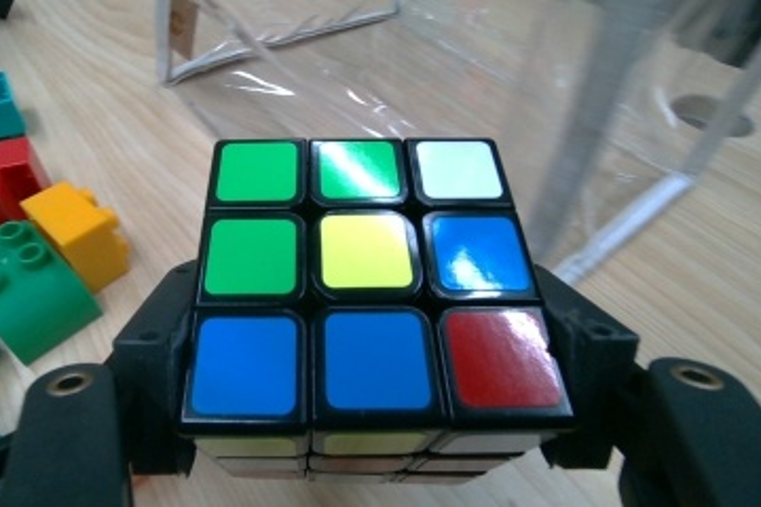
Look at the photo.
distance between the small hollow building block at 77,224 and the multicoloured puzzle cube at 375,377 (cm) = 14.1
the multicoloured puzzle cube depth (from camera) (cm) = 6.8
the small hollow building block at 77,224 width, estimated (cm) = 2.2
longest extent of the small hollow building block at 77,224 (cm) = 4.2
viewer distance to the small hollow building block at 77,224 (cm) = 16.7
